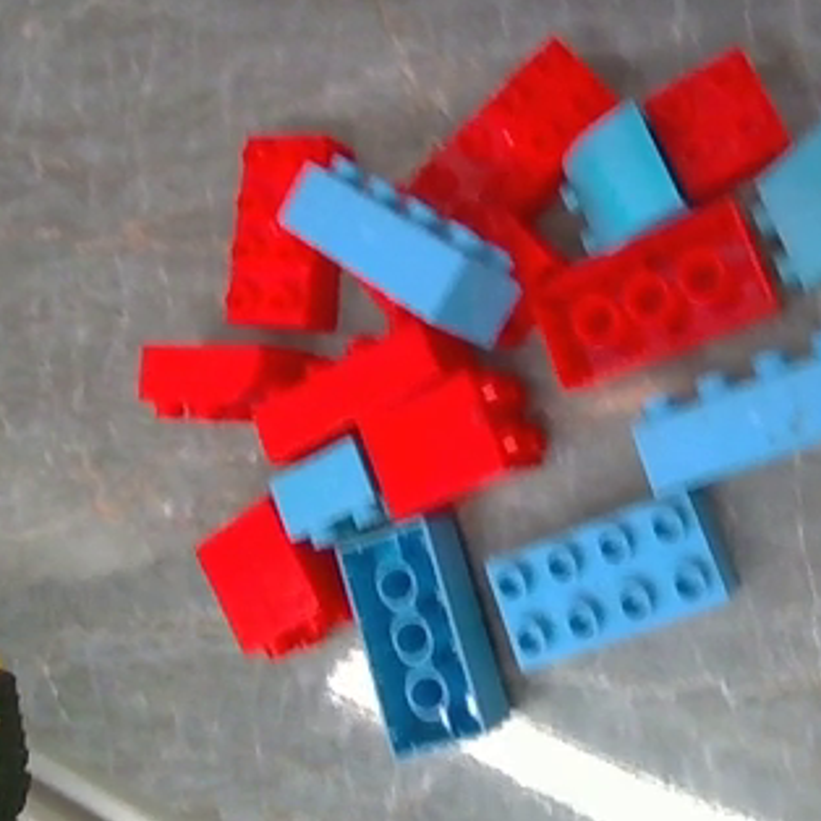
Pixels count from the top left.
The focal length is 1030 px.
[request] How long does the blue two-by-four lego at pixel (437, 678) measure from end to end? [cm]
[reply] approximately 6.3 centimeters
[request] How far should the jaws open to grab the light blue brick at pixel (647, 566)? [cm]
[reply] approximately 3.3 centimeters
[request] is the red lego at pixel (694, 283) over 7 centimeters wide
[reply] no
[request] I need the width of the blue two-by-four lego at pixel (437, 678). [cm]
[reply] approximately 3.5 centimeters
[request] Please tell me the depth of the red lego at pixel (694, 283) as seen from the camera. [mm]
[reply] approximately 281 millimeters
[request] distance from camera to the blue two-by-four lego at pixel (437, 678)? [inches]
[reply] approximately 11.8 inches
